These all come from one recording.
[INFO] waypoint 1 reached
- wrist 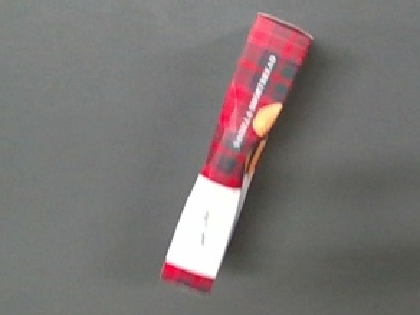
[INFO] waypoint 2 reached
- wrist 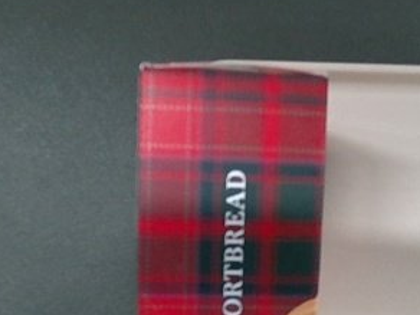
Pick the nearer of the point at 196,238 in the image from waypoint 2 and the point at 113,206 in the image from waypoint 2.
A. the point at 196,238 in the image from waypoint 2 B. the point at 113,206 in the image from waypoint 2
A
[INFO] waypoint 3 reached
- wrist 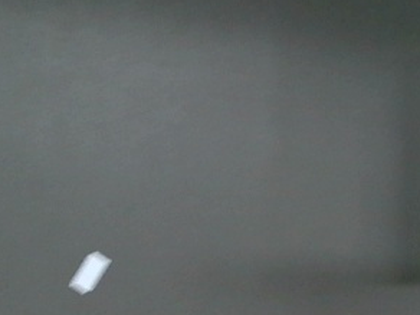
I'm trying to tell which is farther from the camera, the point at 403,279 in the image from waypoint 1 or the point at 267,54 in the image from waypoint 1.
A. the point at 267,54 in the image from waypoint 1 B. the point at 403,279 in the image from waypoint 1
B
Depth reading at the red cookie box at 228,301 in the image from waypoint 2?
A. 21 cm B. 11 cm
B
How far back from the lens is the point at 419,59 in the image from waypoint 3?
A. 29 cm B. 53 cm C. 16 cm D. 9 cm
B
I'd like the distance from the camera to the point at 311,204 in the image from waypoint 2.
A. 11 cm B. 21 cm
A
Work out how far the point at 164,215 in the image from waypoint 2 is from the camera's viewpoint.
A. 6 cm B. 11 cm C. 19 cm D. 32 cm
B
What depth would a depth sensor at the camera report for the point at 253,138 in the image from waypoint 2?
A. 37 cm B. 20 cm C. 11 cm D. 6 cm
C
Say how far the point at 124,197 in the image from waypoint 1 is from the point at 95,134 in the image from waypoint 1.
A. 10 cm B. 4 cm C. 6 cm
C
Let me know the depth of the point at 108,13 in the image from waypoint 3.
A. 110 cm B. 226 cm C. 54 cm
C
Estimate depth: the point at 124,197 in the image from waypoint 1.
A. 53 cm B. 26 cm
A
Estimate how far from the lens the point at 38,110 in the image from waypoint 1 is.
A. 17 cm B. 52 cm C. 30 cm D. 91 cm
B
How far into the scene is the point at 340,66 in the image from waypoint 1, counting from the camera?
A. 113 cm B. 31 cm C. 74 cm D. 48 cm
D
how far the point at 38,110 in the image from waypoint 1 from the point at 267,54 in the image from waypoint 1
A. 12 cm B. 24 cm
B
